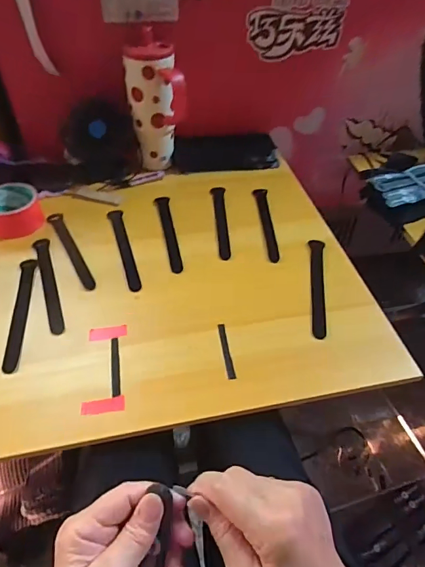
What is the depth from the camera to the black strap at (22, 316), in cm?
57.0
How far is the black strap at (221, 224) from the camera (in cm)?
71.4
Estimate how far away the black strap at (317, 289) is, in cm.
60.9
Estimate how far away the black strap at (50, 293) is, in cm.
61.2
